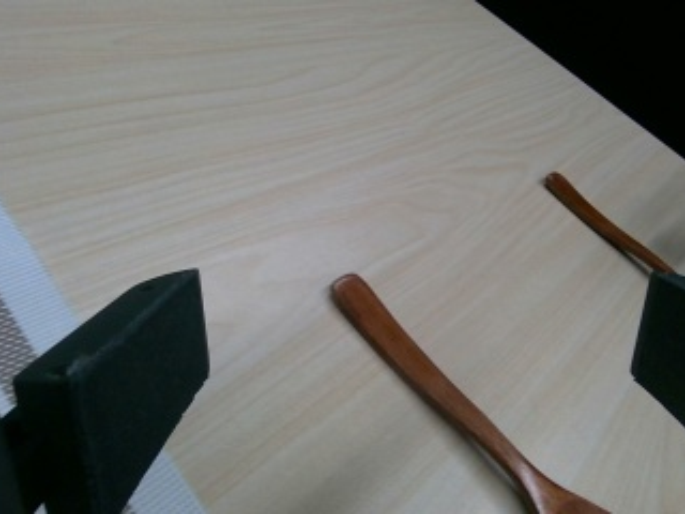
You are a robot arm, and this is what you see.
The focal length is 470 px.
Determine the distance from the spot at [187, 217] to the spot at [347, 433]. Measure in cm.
11.3 cm
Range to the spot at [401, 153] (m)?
0.284 m
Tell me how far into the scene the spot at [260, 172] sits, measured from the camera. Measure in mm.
237 mm
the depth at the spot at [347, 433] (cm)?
16.6 cm
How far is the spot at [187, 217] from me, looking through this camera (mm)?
206 mm
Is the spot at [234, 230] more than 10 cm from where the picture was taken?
yes
